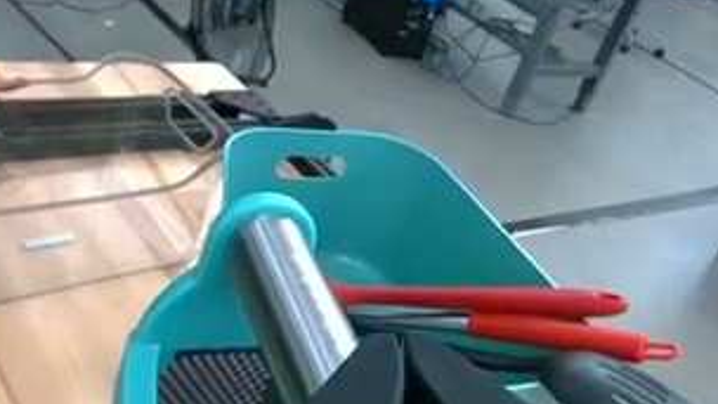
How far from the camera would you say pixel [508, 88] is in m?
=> 3.51
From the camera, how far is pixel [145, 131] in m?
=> 0.74
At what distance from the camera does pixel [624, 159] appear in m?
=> 3.49
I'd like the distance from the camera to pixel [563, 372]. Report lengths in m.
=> 0.42
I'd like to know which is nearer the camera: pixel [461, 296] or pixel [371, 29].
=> pixel [461, 296]
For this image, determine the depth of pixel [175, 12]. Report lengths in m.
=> 3.32
